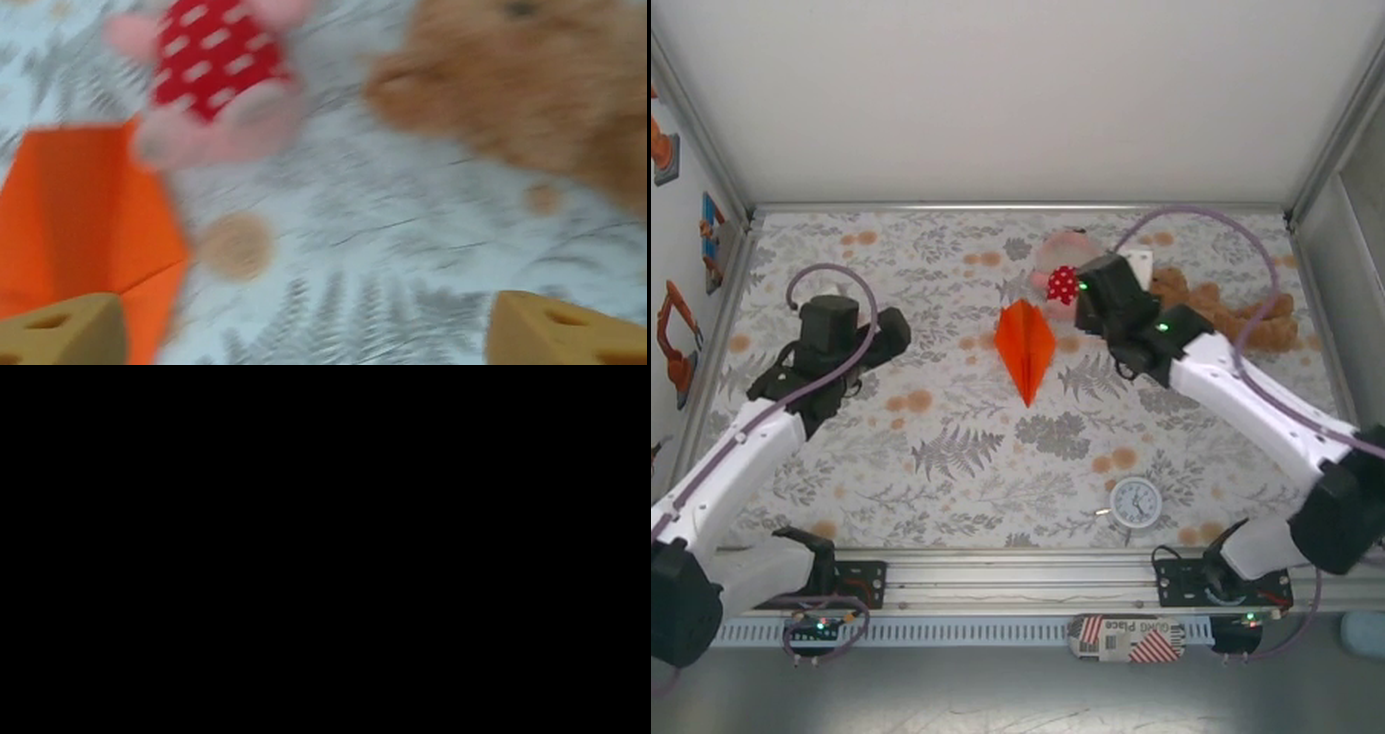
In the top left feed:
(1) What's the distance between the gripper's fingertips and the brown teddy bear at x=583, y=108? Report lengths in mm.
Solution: 215 mm
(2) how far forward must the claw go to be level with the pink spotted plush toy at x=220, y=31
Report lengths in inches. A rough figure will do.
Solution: 9 in
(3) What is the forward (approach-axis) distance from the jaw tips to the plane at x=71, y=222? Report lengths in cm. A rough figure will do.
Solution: 18 cm
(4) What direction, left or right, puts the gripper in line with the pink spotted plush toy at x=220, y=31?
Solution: left
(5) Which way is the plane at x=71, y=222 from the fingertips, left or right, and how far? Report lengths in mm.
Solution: left by 128 mm
